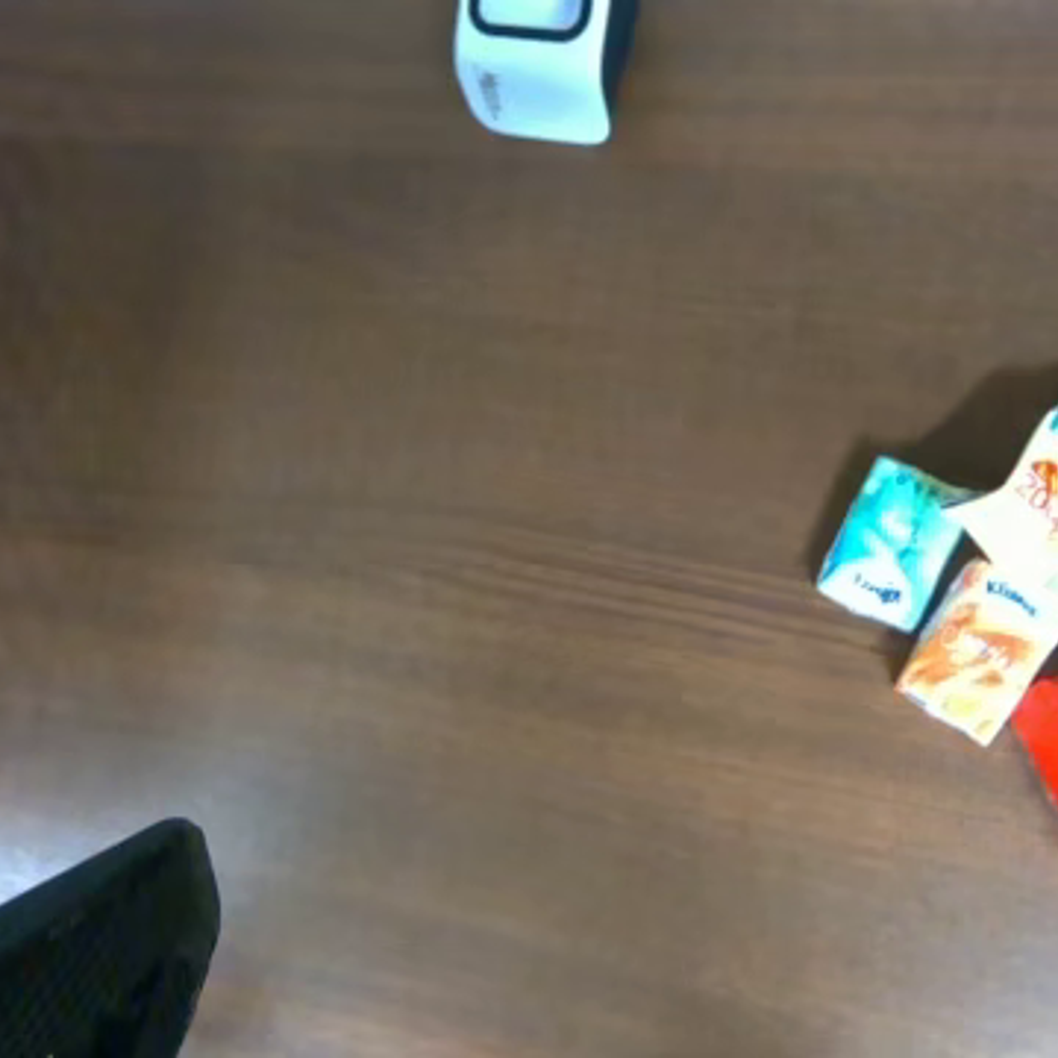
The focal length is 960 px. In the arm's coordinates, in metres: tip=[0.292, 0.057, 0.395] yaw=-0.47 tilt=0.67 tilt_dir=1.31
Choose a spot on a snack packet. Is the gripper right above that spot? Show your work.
Snack packet: at (991, 633)
Going straight down, the gripper lands at: (804, 773)
Offset right in the picture ≈ 0.091 m
Offset up in the picture ≈ 0.066 m
Picture right, in the arm's axes = (cos(yaw), sin(yaw)) = (cos(-0.47), sin(-0.47)) = (0.892, -0.453)
Picture up, in the arm's axes = (-sin(yaw), cos(yaw)) = (0.453, 0.892)
Move = offset right · picture right + offset up · picture up = 0.091 · (0.892, -0.453) + 0.066 · (0.453, 0.892) = (0.111, 0.018) m
New position = tip + move = (0.292, 0.057) + (0.111, 0.018) = (0.403, 0.075) m
Length of the move = √(0.111² + 0.018²) = 0.112 m
Lined up (within 0.02 m)? 0.112 ≥ 0.02, so no
